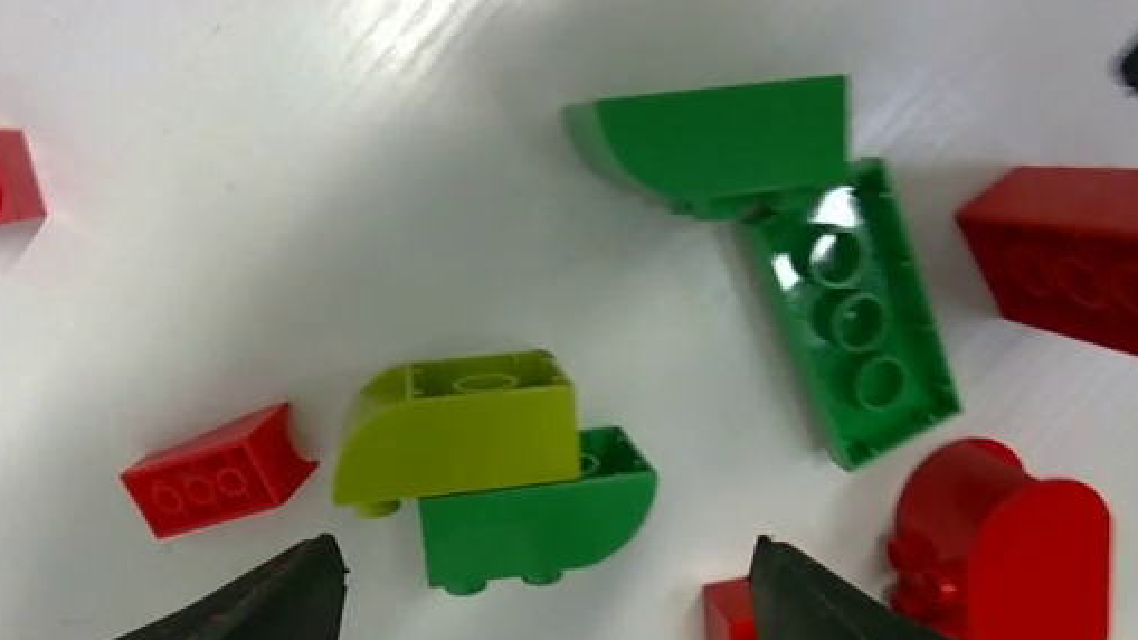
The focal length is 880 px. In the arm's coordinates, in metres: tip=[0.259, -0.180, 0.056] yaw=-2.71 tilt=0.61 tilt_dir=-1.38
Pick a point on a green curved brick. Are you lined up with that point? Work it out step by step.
Green curved brick: pixel (443, 426)
Where the gripper would land, going straight down: (527, 509)
Offset right in the picture ≈ -0.015 m
Offset up in the picture ≈ 0.018 m
Picture right, in the arm's axes = (cos(yaw), sin(yaw)) = (cos(-2.71), sin(-2.71)) = (-0.908, -0.418)
Picture up, in the arm's axes = (-sin(yaw), cos(yaw)) = (0.418, -0.908)
Move = offset right × picture right + offset up × picture up = -0.015 × (-0.908, -0.418) + 0.018 × (0.418, -0.908) = (0.021, -0.010) m
Goal = tip + move = (0.259, -0.180) + (0.021, -0.010) = (0.280, -0.190) m
Length of the move = √(0.021² + (-0.010)²) = 0.023 m
Lined up (within 0.02 m)? 0.023 ≥ 0.02, so no
